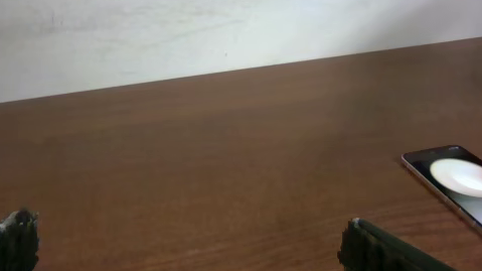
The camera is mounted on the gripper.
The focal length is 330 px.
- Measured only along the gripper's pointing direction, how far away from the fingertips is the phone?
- Approximately 18.1 cm.
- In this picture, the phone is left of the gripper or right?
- Right.
